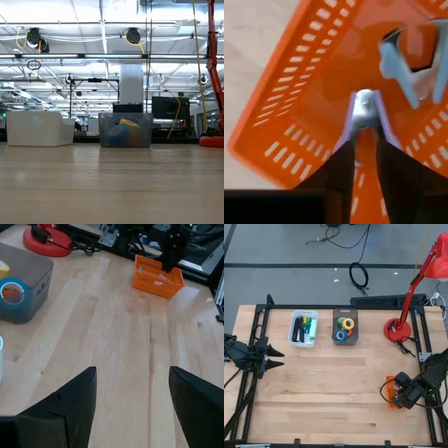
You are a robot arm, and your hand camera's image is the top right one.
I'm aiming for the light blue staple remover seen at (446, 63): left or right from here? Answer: It's right for the light blue staple remover seen at (446, 63).
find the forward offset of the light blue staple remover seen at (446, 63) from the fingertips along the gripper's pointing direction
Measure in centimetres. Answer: Around 3 centimetres forward.
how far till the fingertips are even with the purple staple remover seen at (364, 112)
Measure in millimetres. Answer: Roughly 16 millimetres ahead of the tips.
